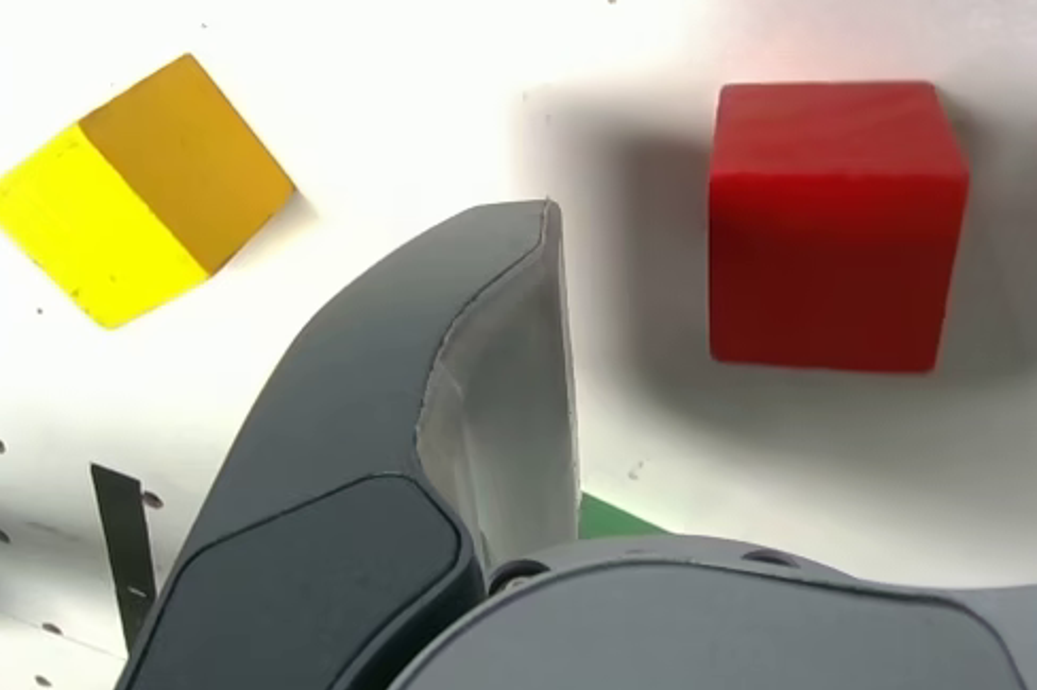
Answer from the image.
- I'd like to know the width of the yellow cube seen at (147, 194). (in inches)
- About 1.5 in.
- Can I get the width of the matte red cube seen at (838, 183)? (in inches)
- Just about 1.5 in.
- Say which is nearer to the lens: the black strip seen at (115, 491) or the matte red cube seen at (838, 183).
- The matte red cube is closer.
